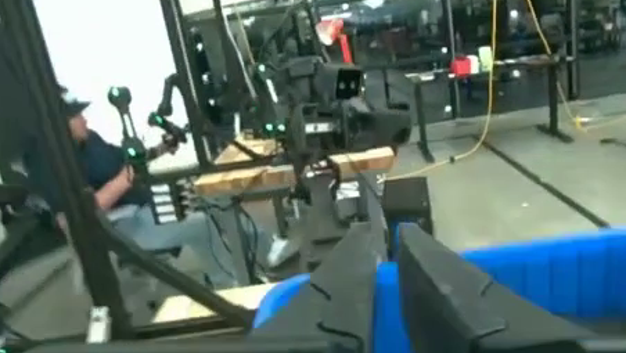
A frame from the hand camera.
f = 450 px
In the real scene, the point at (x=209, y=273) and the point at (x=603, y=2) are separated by 496 cm, point to point.
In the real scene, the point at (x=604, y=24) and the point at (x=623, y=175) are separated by 230 cm, point to point.
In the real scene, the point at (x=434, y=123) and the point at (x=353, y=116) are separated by 477 cm, point to point.
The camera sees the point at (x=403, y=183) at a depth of 258 cm.
